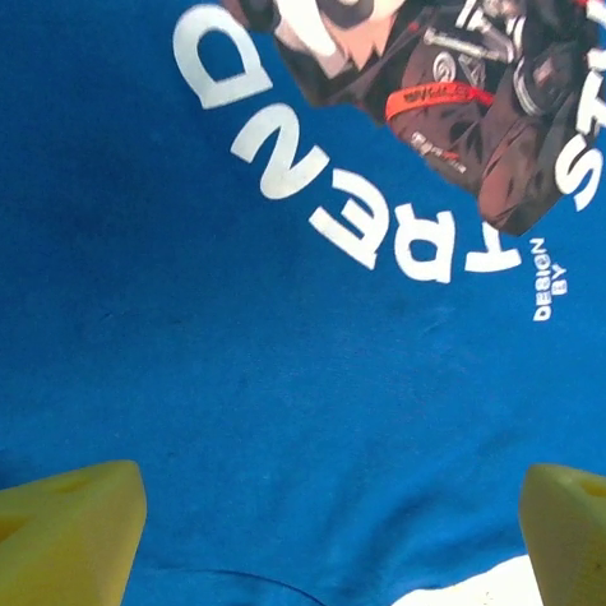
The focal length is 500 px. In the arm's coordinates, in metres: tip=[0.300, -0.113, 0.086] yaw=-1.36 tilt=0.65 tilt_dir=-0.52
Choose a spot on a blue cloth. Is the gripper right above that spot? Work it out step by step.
Blue cloth: at (300, 384)
Where the gripper would land: (228, 411)
Offset right in the picture ≈ 0.025 m
Offset up in the picture ≈ 0.007 m
Picture right, in the arm's axes = (cos(yaw), sin(yaw)) = (cos(-1.36), sin(-1.36)) = (0.209, -0.978)
Picture up, in the arm's axes = (-sin(yaw), cos(yaw)) = (0.978, 0.209)
Move = offset right × picture right + offset up × picture up = 0.025 × (0.209, -0.978) + 0.007 × (0.978, 0.209) = (0.012, -0.023) m
Target = tip + move = (0.300, -0.113) + (0.012, -0.023) = (0.312, -0.136) m
Distance to move = √(0.012² + (-0.023)²) = 0.026 m
Lined up (within 0.02 m)? 0.026 ≥ 0.02, so no
